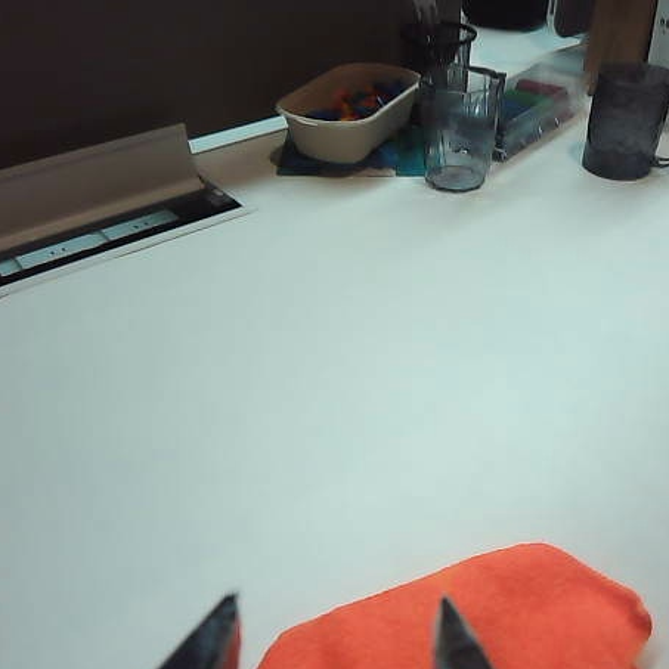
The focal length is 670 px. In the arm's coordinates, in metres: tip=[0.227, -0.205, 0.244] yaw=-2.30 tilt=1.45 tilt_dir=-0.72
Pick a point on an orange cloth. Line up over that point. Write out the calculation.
Orange cloth: at (507, 626)
Spot straight below the gripper: below the image
Error right in the image ≈ 0.047 m
Error up in the image ≈ 0.123 m
Image right, in the arm's axes = (cos(yaw), sin(yaw)) = (cos(-2.30), sin(-2.30)) = (-0.666, -0.746)
Image up, in the arm's axes = (-sin(yaw), cos(yaw)) = (0.746, -0.666)
Move = error right × image right + error up × image up = 0.047 × (-0.666, -0.746) + 0.123 × (0.746, -0.666) = (0.060, -0.117) m
New position = tip + move = (0.227, -0.205) + (0.060, -0.117) = (0.287, -0.322) m
Distance to move = √(0.060² + (-0.117)²) = 0.131 m
Lined up before the move (within 0.02 m)? 0.131 ≥ 0.02, so no
